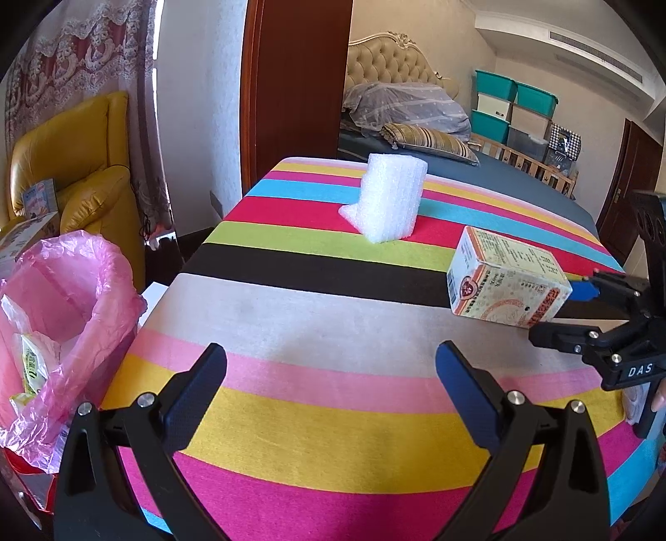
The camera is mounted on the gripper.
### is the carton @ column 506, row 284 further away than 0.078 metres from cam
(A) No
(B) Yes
(B) Yes

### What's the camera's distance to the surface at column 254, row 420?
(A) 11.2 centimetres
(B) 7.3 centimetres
(A) 11.2 centimetres

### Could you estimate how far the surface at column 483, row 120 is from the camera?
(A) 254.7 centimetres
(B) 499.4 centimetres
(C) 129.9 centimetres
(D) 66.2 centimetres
(A) 254.7 centimetres

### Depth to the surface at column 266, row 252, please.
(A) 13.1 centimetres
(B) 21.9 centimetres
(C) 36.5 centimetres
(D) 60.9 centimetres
(B) 21.9 centimetres

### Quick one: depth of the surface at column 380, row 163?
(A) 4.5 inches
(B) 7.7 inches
(B) 7.7 inches

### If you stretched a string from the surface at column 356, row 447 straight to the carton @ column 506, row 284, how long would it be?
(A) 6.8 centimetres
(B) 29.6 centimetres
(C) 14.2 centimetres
(C) 14.2 centimetres

